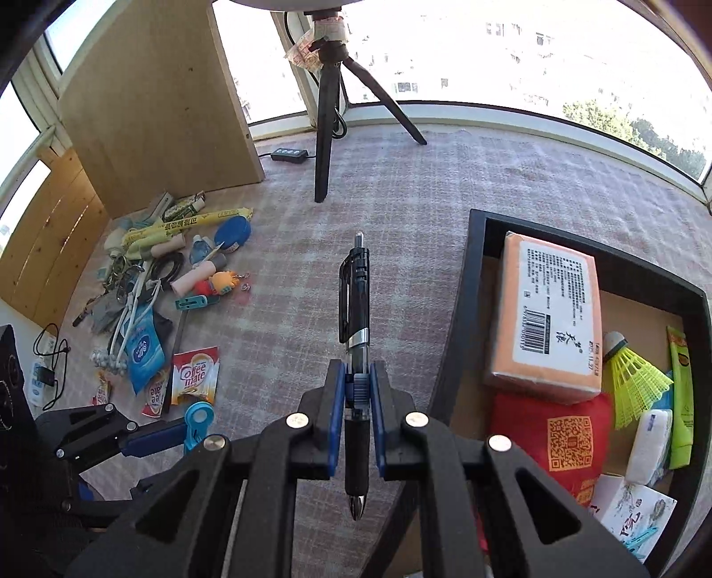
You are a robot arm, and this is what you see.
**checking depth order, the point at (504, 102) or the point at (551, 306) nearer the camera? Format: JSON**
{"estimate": "point at (551, 306)"}

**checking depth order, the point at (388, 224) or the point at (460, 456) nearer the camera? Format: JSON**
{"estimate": "point at (460, 456)"}

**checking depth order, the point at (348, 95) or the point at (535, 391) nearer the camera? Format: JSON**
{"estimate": "point at (535, 391)"}

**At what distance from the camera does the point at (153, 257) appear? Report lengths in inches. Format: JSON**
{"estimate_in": 12}

